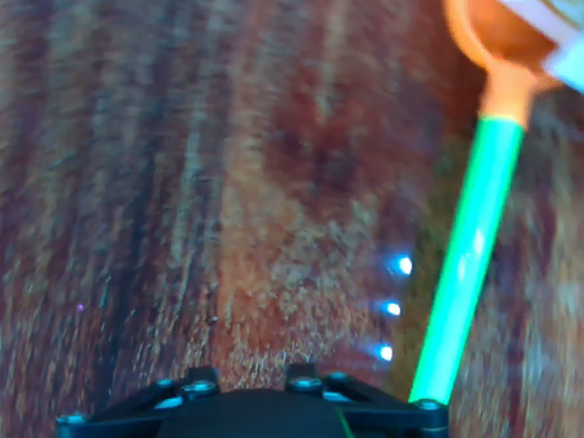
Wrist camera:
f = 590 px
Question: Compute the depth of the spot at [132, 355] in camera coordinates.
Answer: Looks like 326 millimetres.

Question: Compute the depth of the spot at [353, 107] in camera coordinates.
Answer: Looks like 344 millimetres.

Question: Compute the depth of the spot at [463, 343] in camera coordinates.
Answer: Looks like 317 millimetres.

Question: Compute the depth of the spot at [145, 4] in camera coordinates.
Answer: Looks like 329 millimetres.

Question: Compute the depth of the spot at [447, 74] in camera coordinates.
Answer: Looks like 351 millimetres.

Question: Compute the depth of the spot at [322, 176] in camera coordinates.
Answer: Looks like 341 millimetres.

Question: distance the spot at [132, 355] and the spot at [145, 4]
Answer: My estimate is 197 millimetres.

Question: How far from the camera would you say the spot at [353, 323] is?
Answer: Approximately 342 millimetres.

